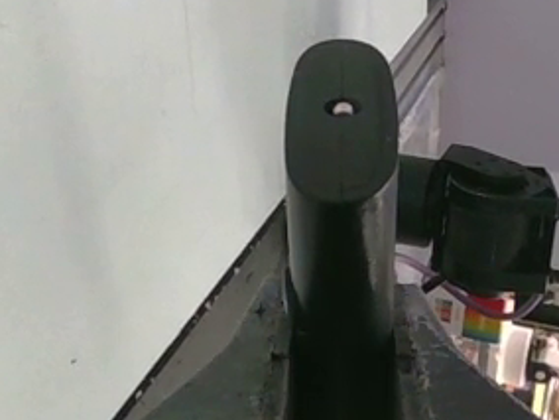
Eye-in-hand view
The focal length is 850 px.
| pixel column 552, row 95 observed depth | 32.4 inches |
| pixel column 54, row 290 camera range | 12.3 inches |
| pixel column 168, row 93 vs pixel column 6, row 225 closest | Pixel column 6, row 225 |
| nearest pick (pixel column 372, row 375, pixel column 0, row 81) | Pixel column 372, row 375 |
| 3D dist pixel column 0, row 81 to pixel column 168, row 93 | 4.1 inches |
